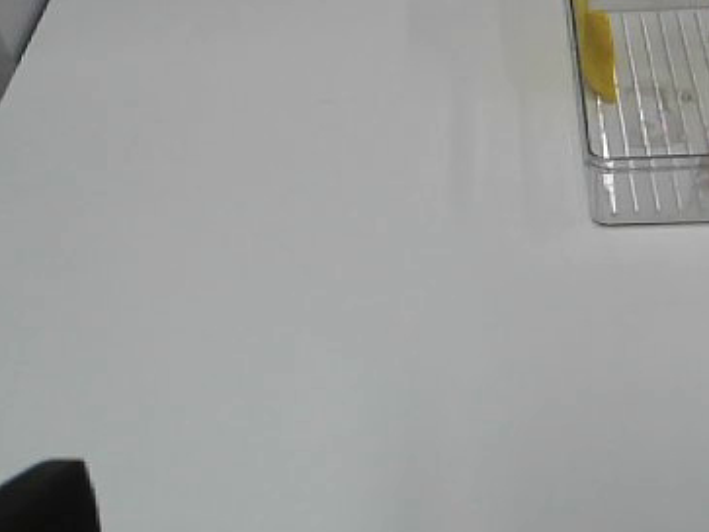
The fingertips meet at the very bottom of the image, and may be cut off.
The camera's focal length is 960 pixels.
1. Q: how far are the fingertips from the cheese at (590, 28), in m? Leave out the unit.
0.420
